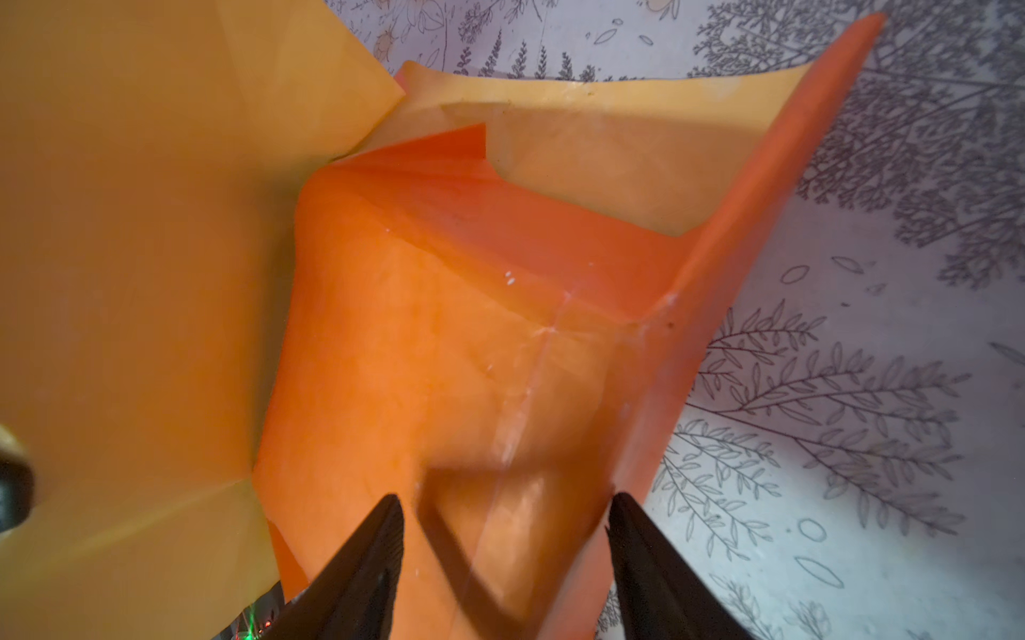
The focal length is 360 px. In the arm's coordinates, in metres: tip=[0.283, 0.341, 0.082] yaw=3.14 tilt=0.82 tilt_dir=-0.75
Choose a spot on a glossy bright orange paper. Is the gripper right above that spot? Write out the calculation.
Glossy bright orange paper: pixel (503, 325)
Where the gripper would land: (503, 517)
Gap right in the image ~ 0.009 m
Gap up in the image ~ 0.047 m
Image right, in the arm's axes = (cos(yaw), sin(yaw)) = (cos(3.14), sin(3.14)) = (-1.000, 0.002)
Image up, in the arm's axes = (-sin(yaw), cos(yaw)) = (-0.002, -1.000)
Move = gap right * image right + gap up * image up = 0.009 * (-1.000, 0.002) + 0.047 * (-0.002, -1.000) = (-0.009, -0.047) m
Goal = tip + move = (0.283, 0.341) + (-0.009, -0.047) = (0.274, 0.294) m
Distance to move = sqrt((-0.009)**2 + (-0.047)**2) = 0.048 m
Lined up (within 0.02 m)? 0.048 >= 0.02, so no
